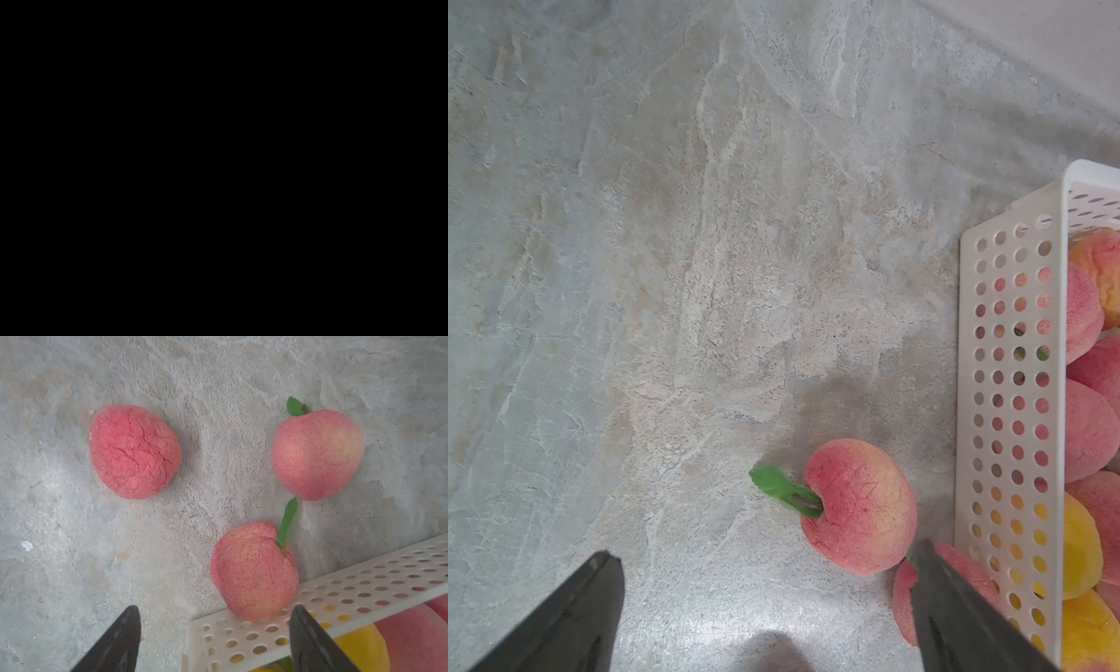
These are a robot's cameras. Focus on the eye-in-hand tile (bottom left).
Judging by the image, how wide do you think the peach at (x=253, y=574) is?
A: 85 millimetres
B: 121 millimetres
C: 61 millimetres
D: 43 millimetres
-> C: 61 millimetres
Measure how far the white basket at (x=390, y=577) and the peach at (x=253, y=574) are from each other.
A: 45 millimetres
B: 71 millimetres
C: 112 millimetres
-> C: 112 millimetres
